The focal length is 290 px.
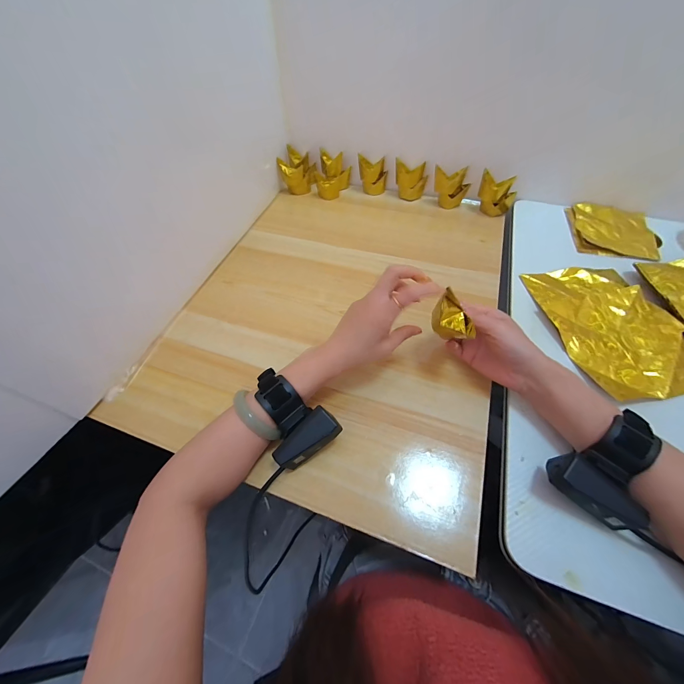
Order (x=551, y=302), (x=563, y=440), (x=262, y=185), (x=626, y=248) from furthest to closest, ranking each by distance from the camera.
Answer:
(x=262, y=185), (x=626, y=248), (x=551, y=302), (x=563, y=440)

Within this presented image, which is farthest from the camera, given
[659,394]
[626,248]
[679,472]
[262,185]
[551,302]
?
[262,185]

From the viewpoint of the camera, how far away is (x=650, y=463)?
9.60 inches

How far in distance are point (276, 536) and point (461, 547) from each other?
815 mm

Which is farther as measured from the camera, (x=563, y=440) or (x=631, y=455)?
(x=563, y=440)

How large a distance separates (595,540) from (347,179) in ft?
2.190

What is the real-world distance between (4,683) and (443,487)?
834 millimetres

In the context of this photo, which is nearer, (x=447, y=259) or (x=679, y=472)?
(x=679, y=472)

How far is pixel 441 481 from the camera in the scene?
30.0cm

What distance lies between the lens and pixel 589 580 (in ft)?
0.809

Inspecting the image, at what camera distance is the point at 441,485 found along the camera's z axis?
0.979ft

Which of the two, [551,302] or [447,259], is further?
[447,259]

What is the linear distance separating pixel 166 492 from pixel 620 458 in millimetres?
399

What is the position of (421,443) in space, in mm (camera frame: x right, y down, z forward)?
(88, 112, 321)

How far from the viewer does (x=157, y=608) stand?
0.584ft

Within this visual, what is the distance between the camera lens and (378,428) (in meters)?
0.332

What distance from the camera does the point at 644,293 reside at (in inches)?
15.96

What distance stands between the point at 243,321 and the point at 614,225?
0.647 m

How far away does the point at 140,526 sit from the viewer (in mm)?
243

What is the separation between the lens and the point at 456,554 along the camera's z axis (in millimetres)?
264

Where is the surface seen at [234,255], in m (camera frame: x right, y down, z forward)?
(-0.193, -0.155, 0.524)

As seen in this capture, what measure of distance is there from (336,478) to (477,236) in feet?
1.554

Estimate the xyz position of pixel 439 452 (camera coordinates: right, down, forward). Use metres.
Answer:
(0.105, 0.119, 0.315)
